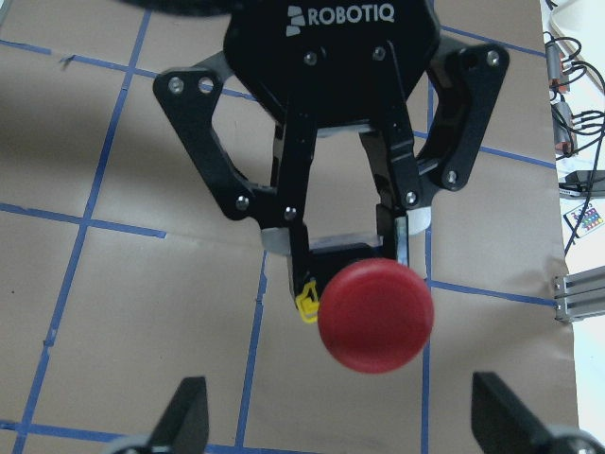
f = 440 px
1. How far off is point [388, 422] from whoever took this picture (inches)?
Estimated at 22.3 in.
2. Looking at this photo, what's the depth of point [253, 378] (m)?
0.550 m or so.
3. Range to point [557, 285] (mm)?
The depth is 673 mm.
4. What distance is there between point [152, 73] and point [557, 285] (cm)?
Best guess: 69.2 cm.
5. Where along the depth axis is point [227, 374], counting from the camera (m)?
About 0.546 m.
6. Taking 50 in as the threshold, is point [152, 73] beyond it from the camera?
No.
